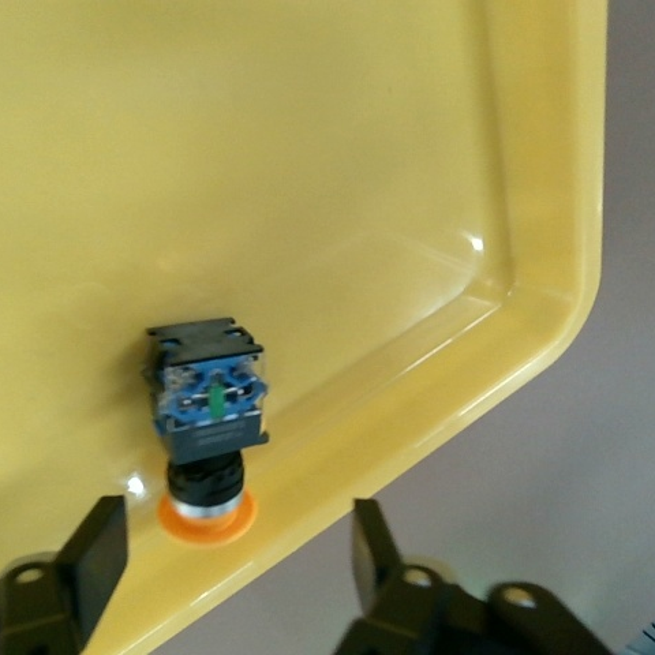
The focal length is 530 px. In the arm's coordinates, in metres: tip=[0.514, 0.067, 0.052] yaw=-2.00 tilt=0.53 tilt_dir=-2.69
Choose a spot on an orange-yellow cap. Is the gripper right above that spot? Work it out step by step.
Orange-yellow cap: at (208, 527)
Going straight down, the gripper lands at: (212, 463)
Offset right in the picture ≈ -0.003 m
Offset up in the picture ≈ -0.030 m
Picture right, in the arm's axes = (cos(yaw), sin(yaw)) = (cos(-2.00), sin(-2.00)) = (-0.416, -0.909)
Picture up, in the arm's axes = (-sin(yaw), cos(yaw)) = (0.909, -0.416)
Move = offset right · picture right + offset up · picture up = -0.003 · (-0.416, -0.909) + (-0.030) · (0.909, -0.416) = (-0.026, 0.015) m
Goal = tip + move = (0.514, 0.067) + (-0.026, 0.015) = (0.488, 0.082) m
Length of the move = √((-0.026)² + 0.015²) = 0.030 m
Lined up (within 0.02 m)? 0.030 ≥ 0.02, so no
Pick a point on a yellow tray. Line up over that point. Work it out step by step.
Yellow tray: at (112, 164)
Going straight down, the gripper lands at: (212, 463)
Offset right in the picture ≈ -0.016 m
Offset up in the picture ≈ 0.102 m
Picture right, in the arm's axes = (cos(yaw), sin(yaw)) = (cos(-2.00), sin(-2.00)) = (-0.416, -0.909)
Picture up, in the arm's axes = (-sin(yaw), cos(yaw)) = (0.909, -0.416)
Move = offset right · picture right + offset up · picture up = -0.016 · (-0.416, -0.909) + 0.102 · (0.909, -0.416) = (0.099, -0.028) m
Goal = tip + move = (0.514, 0.067) + (0.099, -0.028) = (0.613, 0.039) m
Length of the move = √(0.099² + (-0.028)²) = 0.103 m
Lined up to begin with (within 0.02 m)? 0.103 ≥ 0.02, so no
